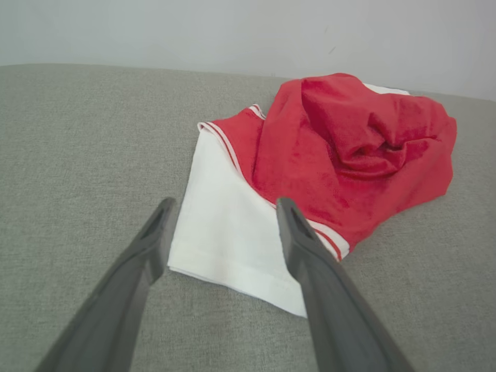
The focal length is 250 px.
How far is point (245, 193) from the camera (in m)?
0.192
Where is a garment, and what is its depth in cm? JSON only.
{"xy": [346, 150], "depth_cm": 22.8}
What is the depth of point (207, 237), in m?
0.182
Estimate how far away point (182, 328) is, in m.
0.161
